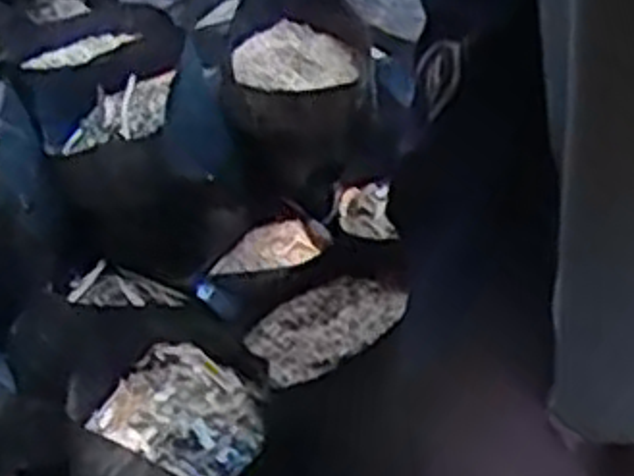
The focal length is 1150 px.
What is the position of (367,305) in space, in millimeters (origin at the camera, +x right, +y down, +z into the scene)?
(24, 33, 573)

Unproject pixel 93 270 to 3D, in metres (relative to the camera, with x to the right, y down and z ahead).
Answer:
(-0.112, 0.016, 0.576)

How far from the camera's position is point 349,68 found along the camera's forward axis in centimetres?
62.0

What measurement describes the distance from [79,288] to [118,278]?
0.02m

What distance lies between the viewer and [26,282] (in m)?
0.55

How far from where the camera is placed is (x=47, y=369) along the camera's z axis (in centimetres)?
54.8

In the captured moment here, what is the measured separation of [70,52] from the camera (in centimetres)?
64.3

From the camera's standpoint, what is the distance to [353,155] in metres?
0.62

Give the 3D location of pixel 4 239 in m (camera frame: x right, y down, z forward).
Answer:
(-0.145, 0.001, 0.530)

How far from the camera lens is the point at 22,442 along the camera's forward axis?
1.822 ft

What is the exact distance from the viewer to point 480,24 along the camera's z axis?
0.41m

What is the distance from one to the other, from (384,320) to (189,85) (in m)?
0.15

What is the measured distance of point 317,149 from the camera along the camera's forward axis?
609mm

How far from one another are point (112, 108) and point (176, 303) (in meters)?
0.11

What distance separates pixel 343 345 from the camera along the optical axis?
563 mm
